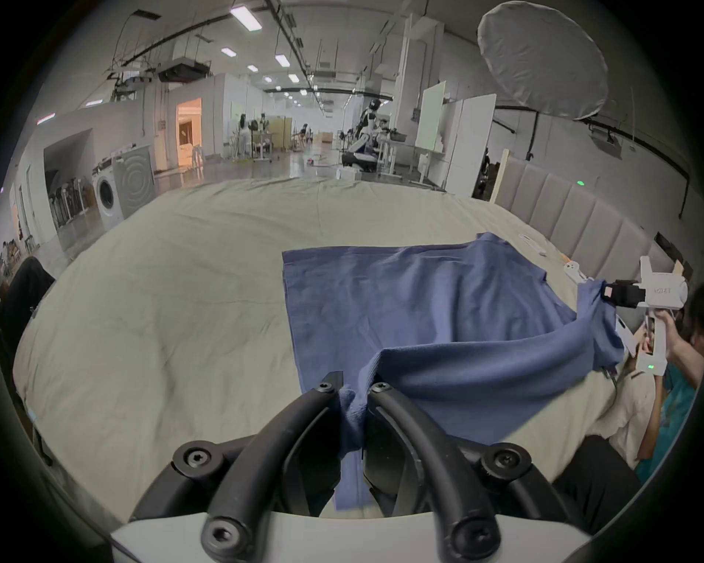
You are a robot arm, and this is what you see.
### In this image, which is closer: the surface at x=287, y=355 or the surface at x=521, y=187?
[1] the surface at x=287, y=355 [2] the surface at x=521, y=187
1

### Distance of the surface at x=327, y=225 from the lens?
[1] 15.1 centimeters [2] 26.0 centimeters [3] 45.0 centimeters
3

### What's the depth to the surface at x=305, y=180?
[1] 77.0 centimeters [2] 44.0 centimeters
1

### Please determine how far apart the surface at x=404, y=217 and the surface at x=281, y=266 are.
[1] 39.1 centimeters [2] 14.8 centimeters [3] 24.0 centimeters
1

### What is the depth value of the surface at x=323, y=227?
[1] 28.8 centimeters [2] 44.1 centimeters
2

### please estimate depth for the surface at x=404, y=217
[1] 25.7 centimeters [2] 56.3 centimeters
2

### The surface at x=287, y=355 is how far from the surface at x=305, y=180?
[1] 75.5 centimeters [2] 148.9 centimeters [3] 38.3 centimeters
1

